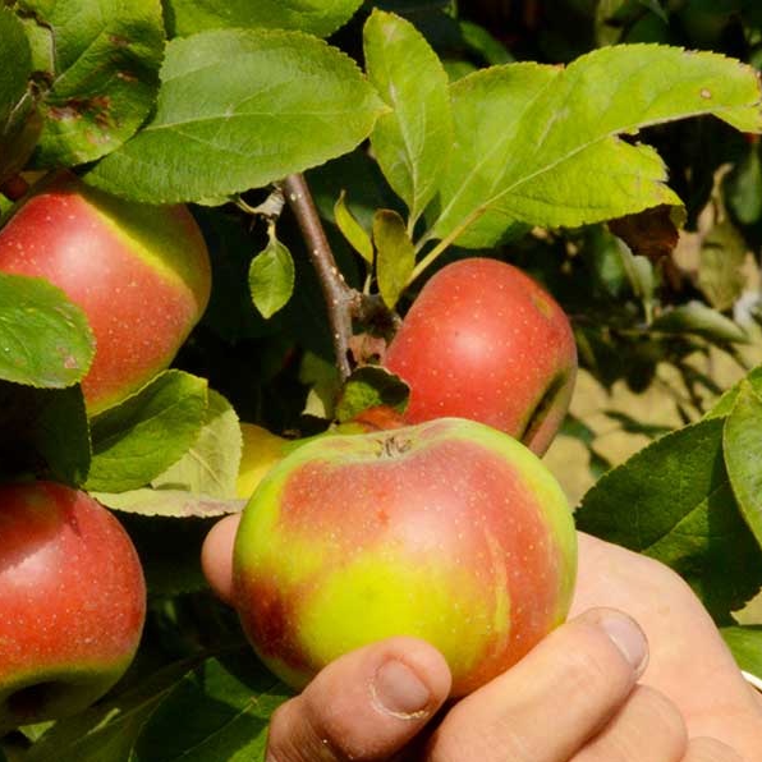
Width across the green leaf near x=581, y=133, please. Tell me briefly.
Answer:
Edge to edge, the green leaf near x=581, y=133 spans 1.6 in.
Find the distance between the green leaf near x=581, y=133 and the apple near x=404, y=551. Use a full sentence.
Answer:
The green leaf near x=581, y=133 and the apple near x=404, y=551 sit about 5.7 in from each other.
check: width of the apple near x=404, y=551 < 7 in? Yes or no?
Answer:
Yes.
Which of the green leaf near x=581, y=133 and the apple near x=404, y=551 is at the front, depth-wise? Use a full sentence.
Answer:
When the green leaf near x=581, y=133 and the apple near x=404, y=551 are compared by distance to the camera, the closer is the apple.
